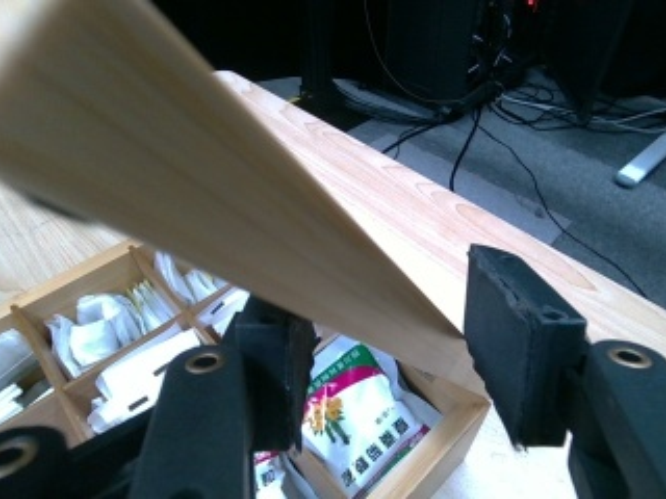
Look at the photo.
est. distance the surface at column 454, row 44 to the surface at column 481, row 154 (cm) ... 38.3
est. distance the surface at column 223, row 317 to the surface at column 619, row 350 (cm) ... 22.9
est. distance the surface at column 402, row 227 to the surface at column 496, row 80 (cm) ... 159.8
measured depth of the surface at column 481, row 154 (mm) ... 1594
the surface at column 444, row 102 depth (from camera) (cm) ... 163.2
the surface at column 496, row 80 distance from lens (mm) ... 1746
